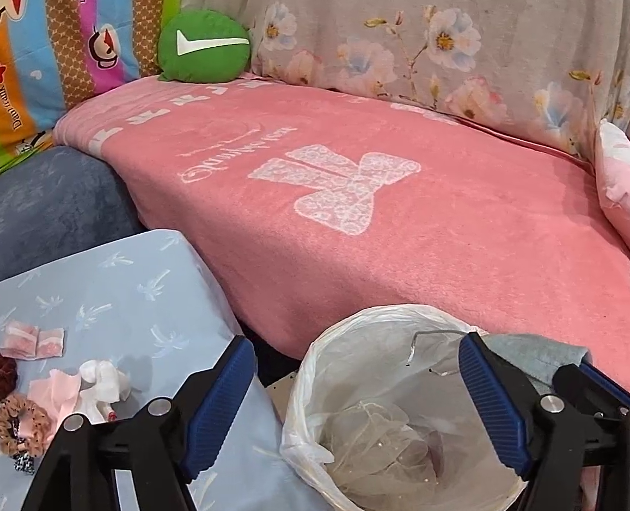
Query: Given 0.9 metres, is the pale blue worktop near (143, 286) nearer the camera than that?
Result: yes
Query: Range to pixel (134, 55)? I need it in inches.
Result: 34.5
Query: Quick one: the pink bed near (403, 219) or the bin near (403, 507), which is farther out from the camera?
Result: pink bed
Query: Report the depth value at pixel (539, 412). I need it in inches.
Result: 2.5
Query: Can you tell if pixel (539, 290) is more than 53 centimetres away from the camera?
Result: no
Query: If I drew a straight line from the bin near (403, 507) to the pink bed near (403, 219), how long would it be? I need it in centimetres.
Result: 39.4
